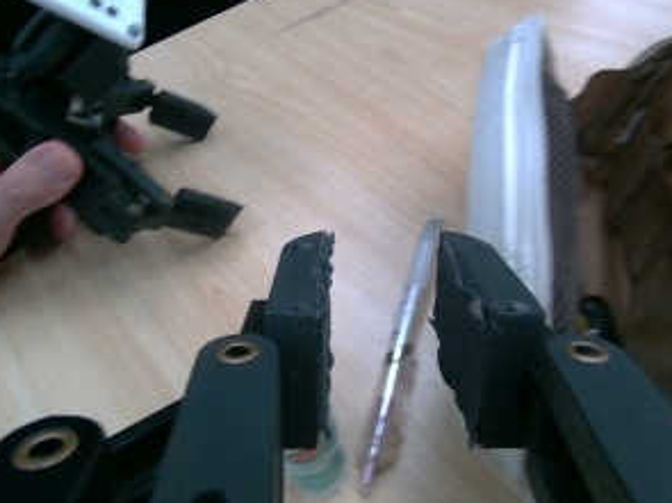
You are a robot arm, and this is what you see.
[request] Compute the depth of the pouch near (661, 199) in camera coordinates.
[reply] 21.4 centimeters.
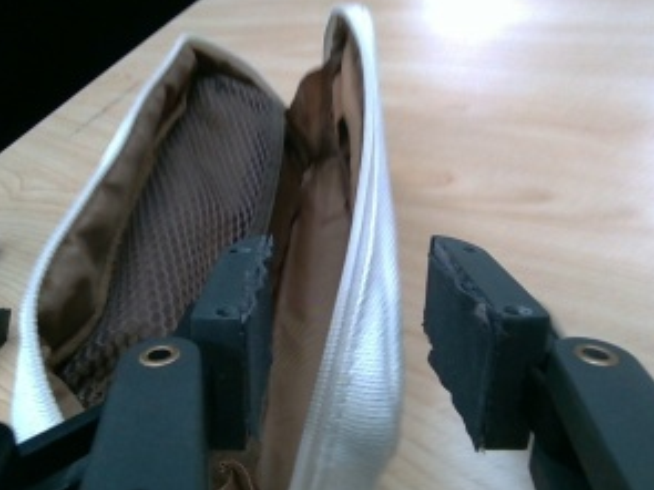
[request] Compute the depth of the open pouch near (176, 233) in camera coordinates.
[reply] 16.4 centimeters.
